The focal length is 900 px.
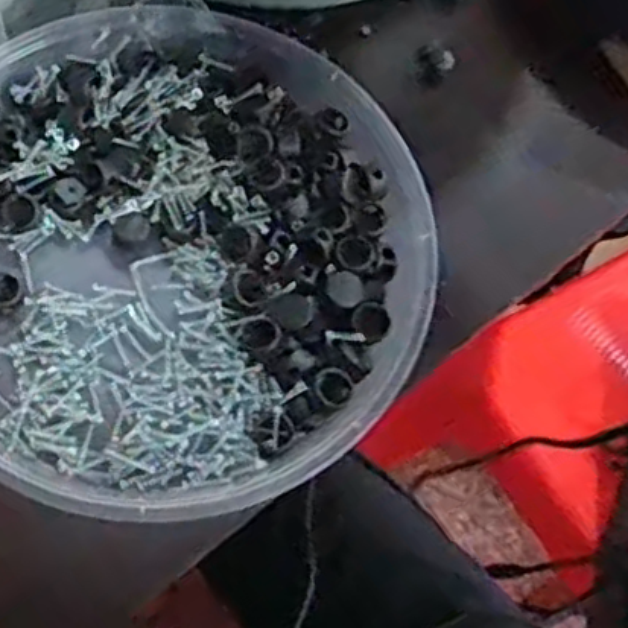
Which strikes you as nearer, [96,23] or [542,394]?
[96,23]

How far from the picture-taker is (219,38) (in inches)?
16.95

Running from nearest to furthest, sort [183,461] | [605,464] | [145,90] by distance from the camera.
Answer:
[183,461] → [145,90] → [605,464]

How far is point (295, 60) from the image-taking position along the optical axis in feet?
1.39

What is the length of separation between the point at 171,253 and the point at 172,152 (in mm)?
47

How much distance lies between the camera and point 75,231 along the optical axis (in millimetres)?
401

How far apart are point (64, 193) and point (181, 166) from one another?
0.182 feet

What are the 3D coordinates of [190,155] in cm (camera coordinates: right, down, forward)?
(-5.7, -7.3, 40.9)

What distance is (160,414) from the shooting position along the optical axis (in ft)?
1.23

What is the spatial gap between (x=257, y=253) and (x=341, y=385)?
0.229 ft

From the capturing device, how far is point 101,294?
0.39 meters

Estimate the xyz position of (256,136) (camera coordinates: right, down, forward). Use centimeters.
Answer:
(-2.7, -8.1, 40.6)

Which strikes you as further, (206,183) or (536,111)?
(536,111)

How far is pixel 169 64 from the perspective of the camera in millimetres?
419

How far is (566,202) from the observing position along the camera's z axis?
0.45m

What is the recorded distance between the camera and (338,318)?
0.39 meters

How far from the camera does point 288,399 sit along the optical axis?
1.253ft

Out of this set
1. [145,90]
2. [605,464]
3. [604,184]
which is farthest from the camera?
[605,464]

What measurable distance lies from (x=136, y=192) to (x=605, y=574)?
1.522ft

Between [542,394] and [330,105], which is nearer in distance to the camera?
[330,105]

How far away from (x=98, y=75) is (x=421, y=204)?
0.16 meters

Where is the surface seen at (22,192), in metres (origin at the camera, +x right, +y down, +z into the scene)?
(-0.134, -0.056, 0.394)

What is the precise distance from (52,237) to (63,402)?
0.08 m
